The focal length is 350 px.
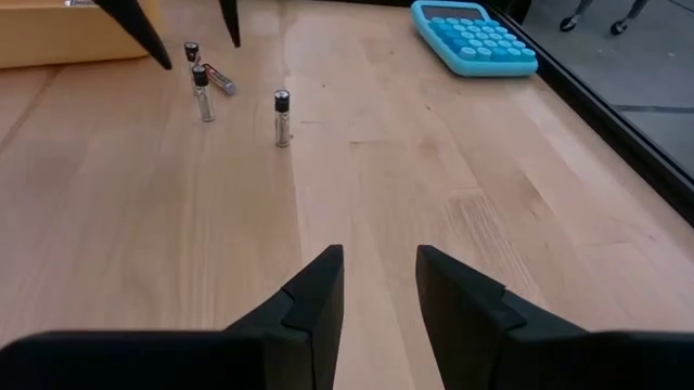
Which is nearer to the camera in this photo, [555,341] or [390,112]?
[555,341]

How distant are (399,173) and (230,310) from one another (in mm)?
151

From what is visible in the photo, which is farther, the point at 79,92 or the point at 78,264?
the point at 79,92

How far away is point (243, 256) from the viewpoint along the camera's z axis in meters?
0.20

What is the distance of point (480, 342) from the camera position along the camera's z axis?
0.07m

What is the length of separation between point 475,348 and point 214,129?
254 mm

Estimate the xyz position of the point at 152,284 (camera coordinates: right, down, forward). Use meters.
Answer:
(-0.102, 0.046, 0.182)

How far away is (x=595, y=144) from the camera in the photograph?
0.33 meters

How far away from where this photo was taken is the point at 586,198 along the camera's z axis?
0.899 ft

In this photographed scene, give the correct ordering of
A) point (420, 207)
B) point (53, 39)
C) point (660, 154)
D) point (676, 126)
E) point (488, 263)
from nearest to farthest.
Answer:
point (488, 263)
point (420, 207)
point (53, 39)
point (660, 154)
point (676, 126)

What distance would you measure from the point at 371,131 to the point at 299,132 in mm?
60

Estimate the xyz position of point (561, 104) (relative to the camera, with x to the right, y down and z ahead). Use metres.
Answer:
(0.228, -0.098, 0.373)

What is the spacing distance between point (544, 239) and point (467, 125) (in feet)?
0.42

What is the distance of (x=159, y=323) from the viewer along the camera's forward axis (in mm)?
169

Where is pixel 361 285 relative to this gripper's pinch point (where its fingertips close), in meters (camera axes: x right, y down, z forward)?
(-0.003, 0.031, 0.088)

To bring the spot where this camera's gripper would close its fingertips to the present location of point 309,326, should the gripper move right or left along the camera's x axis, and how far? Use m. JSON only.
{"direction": "left", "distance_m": 0.017}

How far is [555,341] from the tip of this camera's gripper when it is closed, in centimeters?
6.6

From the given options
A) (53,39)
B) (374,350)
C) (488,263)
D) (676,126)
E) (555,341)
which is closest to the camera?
(555,341)

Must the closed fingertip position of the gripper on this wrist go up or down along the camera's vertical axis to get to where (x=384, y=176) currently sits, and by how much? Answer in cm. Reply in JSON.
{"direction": "up", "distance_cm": 3.4}

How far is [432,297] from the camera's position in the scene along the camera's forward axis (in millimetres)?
90

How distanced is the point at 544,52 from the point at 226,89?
0.37 meters

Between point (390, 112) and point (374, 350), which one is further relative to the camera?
point (390, 112)

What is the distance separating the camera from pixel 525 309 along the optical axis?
65 millimetres

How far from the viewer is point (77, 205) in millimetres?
208

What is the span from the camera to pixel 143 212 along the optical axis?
0.21 meters

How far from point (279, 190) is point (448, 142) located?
0.15m

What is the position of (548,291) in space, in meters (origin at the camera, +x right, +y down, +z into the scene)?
(0.120, 0.058, 0.210)
